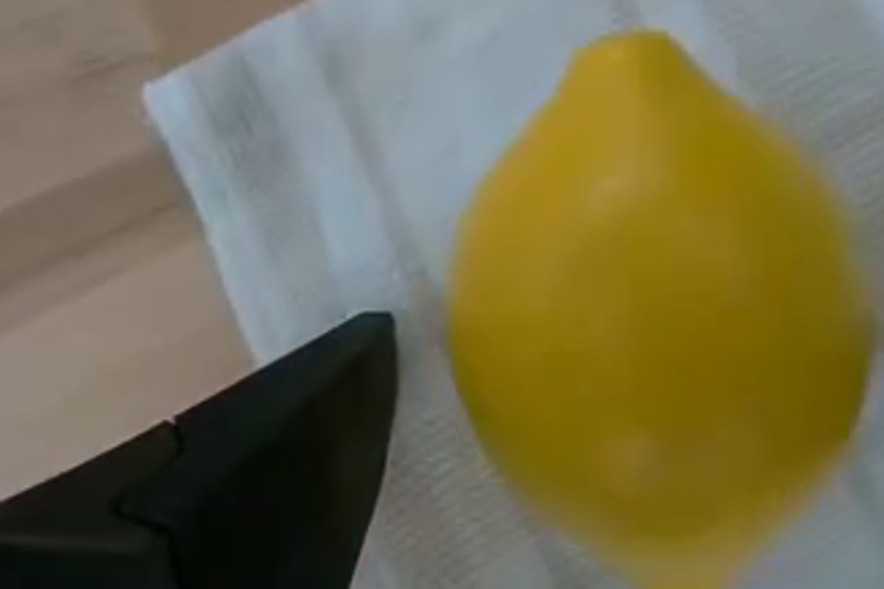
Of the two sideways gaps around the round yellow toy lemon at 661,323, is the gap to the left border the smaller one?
no
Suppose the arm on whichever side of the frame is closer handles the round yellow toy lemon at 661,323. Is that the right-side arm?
yes
